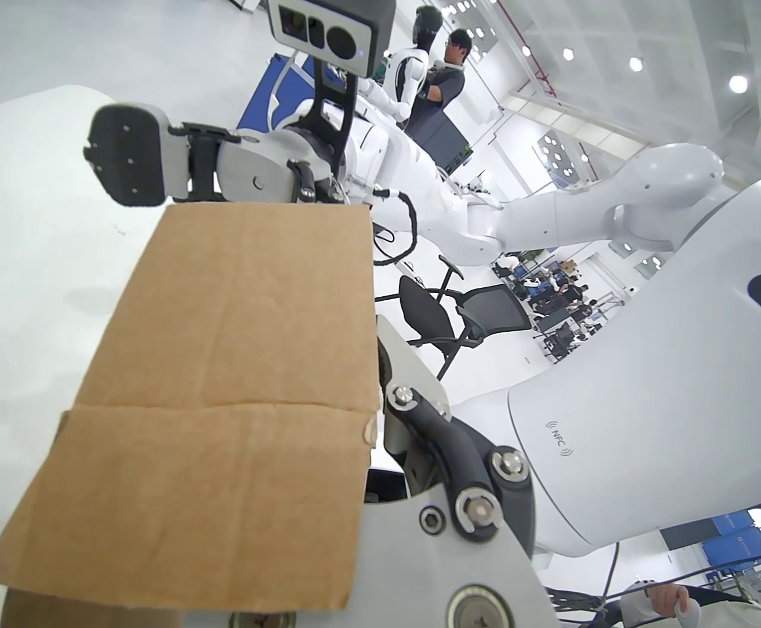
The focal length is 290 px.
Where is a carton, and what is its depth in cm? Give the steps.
Location: (238, 357)
Edges: (74, 401), (374, 411)
Span in pixels = sqrt((374 - 74)^2 + (411 - 401)^2) = 300 px
True span: about 6.8 cm
Distance = focal length * true span / span in pixels = 290 * 6.8 / 300 = 6.6 cm
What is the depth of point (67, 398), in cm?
22.6
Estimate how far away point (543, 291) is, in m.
5.444
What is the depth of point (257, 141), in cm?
19.1
